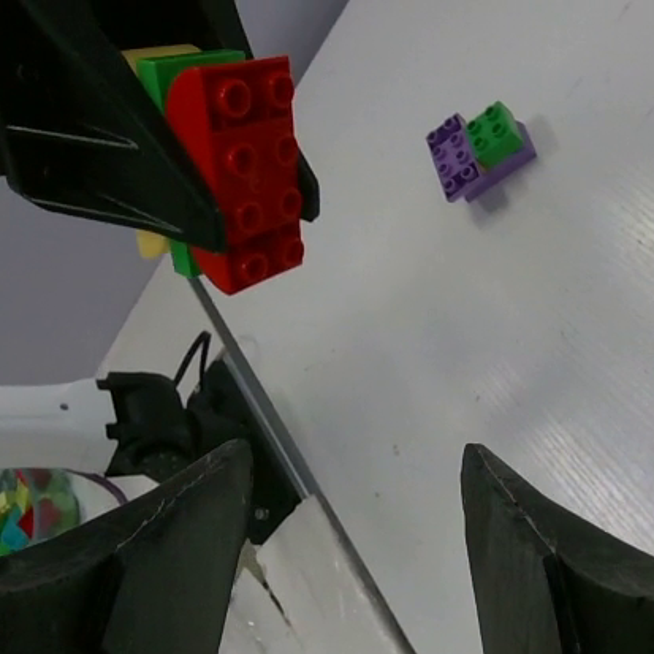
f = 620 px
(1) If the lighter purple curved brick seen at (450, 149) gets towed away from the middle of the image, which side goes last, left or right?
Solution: left
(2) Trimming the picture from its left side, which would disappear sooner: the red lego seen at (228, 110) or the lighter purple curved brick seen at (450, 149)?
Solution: the red lego
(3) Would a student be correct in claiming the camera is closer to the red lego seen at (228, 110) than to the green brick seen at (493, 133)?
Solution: yes
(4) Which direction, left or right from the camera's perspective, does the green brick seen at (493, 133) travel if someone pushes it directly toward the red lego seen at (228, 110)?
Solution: left
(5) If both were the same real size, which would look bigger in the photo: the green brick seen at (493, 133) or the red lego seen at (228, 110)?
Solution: the red lego
